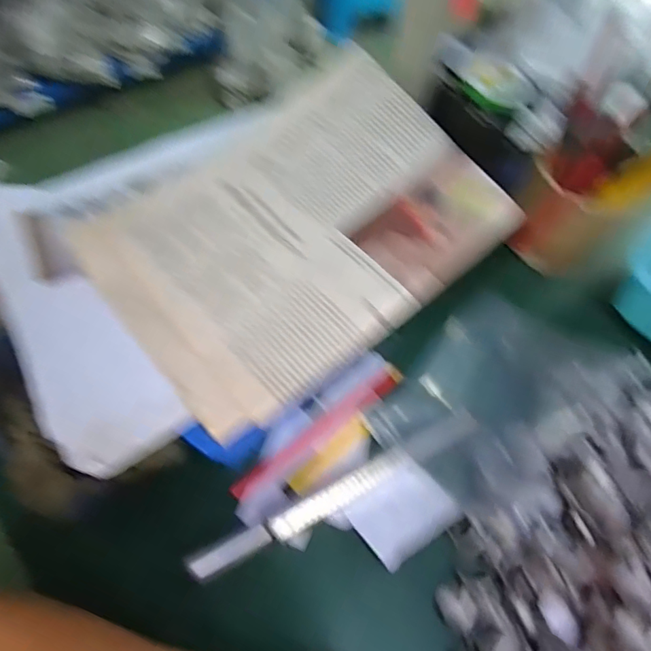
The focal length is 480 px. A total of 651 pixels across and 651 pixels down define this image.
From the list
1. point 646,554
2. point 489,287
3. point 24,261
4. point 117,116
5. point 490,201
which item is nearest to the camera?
point 646,554

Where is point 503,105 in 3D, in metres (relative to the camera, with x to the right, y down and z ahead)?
(0.139, -0.172, 0.375)

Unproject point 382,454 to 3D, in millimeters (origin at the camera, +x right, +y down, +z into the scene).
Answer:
(45, 101, 377)

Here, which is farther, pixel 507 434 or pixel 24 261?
pixel 507 434

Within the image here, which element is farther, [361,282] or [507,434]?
[507,434]

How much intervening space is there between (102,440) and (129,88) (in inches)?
67.41

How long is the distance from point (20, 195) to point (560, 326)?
0.462 m

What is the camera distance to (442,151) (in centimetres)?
38.2

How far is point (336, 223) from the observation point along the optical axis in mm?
356

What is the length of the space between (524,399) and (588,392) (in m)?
0.050

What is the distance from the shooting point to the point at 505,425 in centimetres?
38.5

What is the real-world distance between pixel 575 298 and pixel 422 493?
0.255 m

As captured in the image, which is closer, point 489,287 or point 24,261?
point 24,261

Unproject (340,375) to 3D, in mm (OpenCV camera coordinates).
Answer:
(12, 42, 407)

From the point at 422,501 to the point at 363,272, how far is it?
173 millimetres

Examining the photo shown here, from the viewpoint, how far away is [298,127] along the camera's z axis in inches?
15.33

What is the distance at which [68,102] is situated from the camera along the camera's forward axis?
158.2 cm

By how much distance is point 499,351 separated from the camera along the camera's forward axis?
0.427m

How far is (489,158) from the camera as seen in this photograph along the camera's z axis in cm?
46.2

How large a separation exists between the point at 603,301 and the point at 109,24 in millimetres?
1623

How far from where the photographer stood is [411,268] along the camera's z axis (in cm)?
34.8

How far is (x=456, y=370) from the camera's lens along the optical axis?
0.419 metres

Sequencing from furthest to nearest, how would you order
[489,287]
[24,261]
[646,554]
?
[489,287]
[24,261]
[646,554]
